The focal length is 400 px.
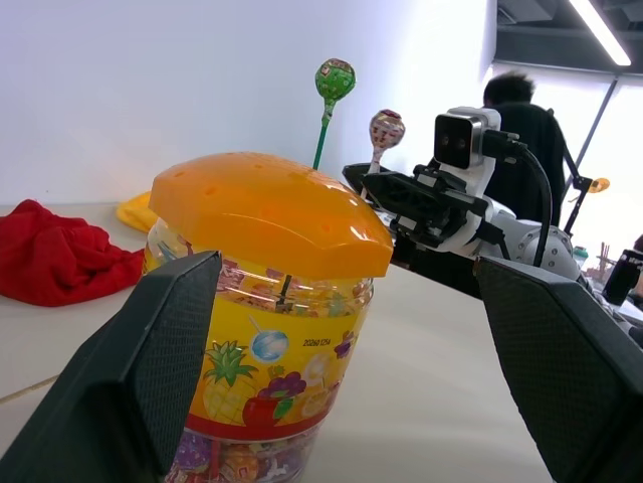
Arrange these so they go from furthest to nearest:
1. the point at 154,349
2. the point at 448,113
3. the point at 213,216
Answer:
the point at 448,113 → the point at 213,216 → the point at 154,349

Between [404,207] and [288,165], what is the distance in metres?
0.135

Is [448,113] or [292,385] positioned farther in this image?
[448,113]

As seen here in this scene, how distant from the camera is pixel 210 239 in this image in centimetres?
16.4

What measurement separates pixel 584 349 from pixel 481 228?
0.292 m

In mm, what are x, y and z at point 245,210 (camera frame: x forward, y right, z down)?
(162, -31, -14)

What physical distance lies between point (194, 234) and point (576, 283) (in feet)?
0.446

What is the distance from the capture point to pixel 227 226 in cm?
16.2

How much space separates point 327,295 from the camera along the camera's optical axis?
177mm

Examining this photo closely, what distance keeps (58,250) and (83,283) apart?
0.043 meters

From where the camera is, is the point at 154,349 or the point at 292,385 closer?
the point at 154,349

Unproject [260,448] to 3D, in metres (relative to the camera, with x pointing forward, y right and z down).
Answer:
(0.194, -0.029, 0.101)

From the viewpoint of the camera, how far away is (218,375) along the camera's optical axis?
17.2cm

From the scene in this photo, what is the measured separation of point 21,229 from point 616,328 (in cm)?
54.0

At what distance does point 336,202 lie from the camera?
0.184m

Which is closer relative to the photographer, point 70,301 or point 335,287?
point 335,287

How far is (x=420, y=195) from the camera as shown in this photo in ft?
1.000

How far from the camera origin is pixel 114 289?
45.0 cm

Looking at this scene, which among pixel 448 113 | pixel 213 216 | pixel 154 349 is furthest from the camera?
pixel 448 113

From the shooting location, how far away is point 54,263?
1.318ft

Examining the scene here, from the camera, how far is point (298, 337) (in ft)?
0.570

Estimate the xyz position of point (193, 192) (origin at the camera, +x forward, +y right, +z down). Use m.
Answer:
(0.170, -0.054, -0.022)

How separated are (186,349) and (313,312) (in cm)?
10.1
